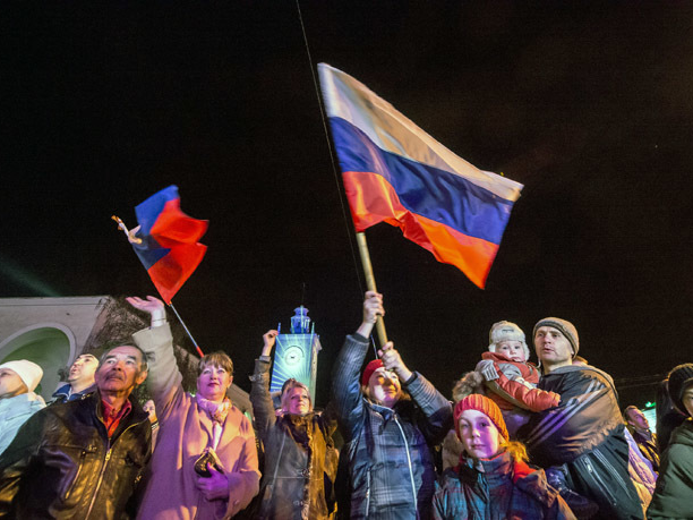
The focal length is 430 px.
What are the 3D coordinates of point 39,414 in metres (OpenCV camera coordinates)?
(-2.11, 1.06, 2.96)

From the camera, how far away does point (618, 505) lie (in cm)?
267

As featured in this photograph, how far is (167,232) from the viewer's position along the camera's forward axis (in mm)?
5567

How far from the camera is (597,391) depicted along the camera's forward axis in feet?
9.98

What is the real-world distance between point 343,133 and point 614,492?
3.39 metres

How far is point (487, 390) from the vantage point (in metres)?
3.66

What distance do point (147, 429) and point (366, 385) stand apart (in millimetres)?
1828

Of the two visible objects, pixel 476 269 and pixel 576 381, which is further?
pixel 476 269

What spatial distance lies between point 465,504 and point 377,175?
2733 millimetres

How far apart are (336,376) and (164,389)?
1440 mm

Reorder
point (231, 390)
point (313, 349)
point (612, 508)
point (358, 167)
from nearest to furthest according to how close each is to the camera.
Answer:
point (612, 508), point (358, 167), point (231, 390), point (313, 349)

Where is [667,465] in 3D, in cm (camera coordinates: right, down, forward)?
(224, 143, 300)

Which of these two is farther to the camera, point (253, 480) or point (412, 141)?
point (412, 141)

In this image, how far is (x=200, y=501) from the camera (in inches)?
122

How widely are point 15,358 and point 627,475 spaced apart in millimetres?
23658

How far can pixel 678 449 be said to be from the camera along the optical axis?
2988 millimetres

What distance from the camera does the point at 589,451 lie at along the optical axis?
9.34 feet

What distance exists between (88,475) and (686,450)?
13.2ft

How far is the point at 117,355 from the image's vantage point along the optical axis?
3368mm

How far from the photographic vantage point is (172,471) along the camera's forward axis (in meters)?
3.14

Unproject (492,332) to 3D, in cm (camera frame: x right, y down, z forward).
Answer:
(161, 80, 475)

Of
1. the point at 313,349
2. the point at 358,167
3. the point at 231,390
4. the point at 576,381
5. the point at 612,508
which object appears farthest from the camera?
the point at 313,349
